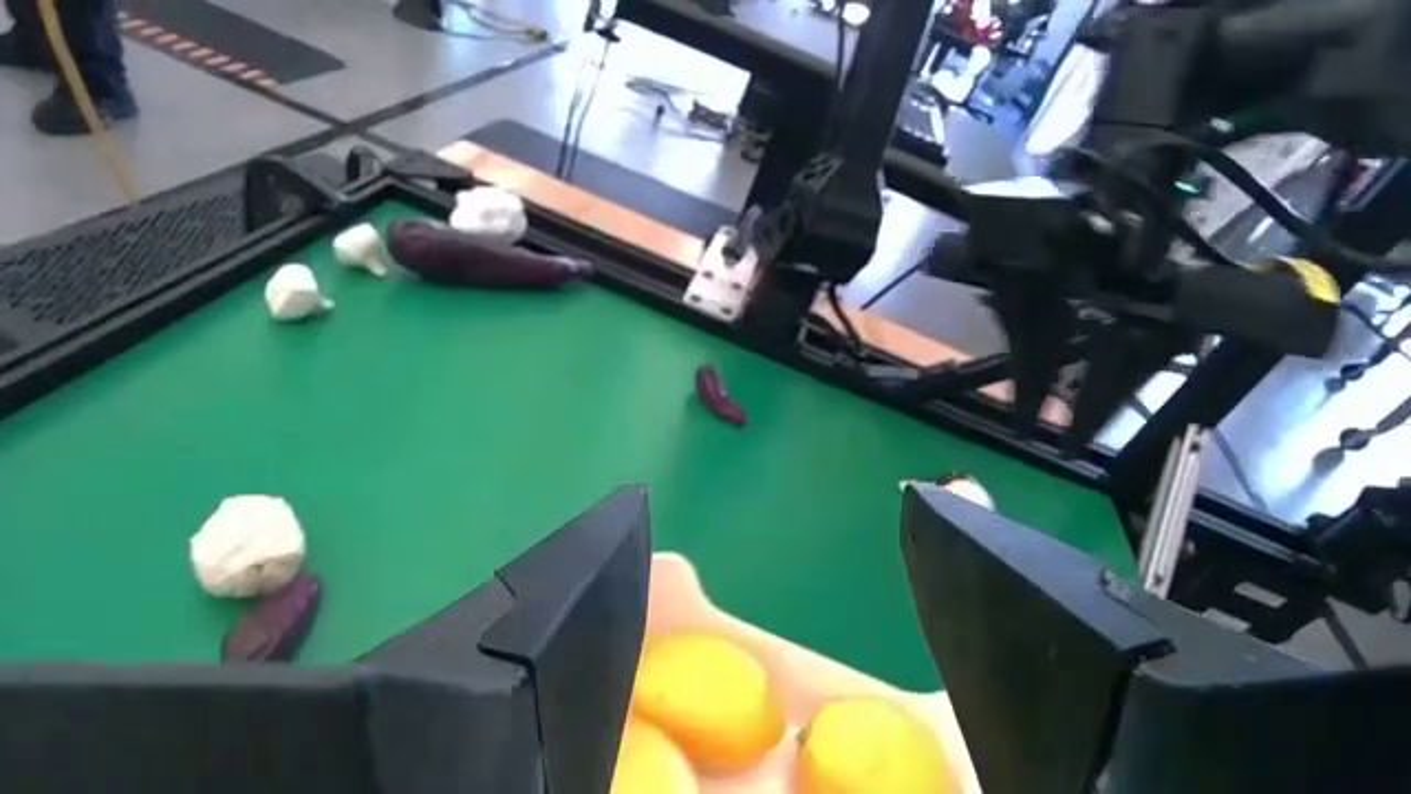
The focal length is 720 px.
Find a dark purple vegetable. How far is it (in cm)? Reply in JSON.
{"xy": [437, 252], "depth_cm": 55.3}
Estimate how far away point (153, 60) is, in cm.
256.0
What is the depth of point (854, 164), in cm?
56.4
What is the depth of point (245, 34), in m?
2.978
